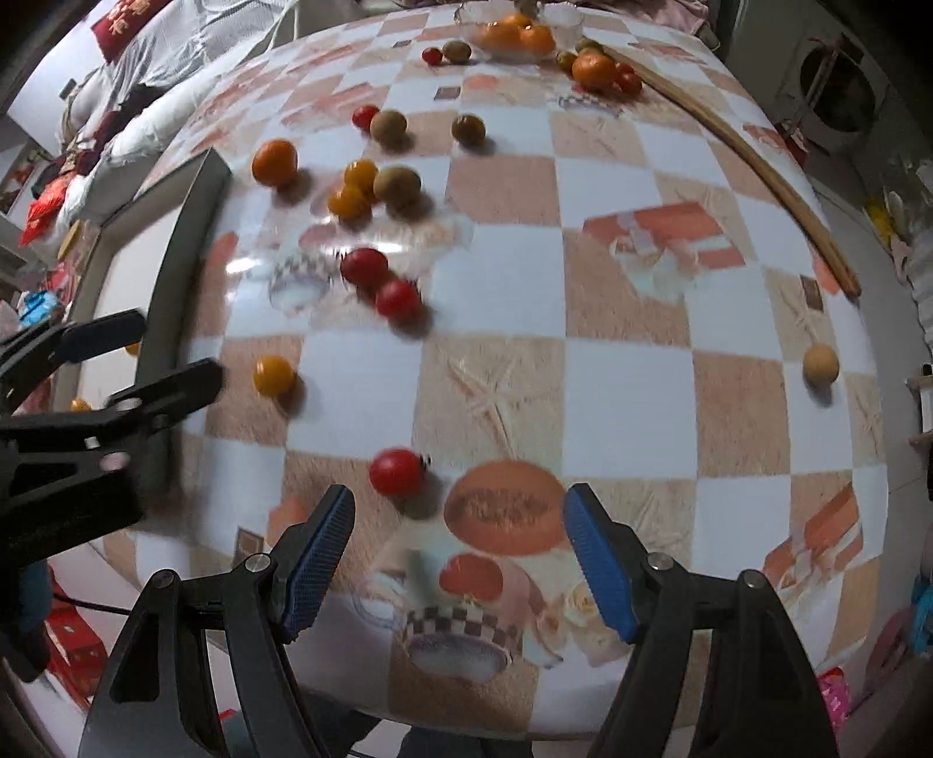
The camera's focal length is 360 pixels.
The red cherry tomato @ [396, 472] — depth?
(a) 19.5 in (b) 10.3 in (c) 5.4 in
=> (c) 5.4 in
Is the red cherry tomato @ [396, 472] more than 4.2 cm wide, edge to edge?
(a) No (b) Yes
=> (a) No
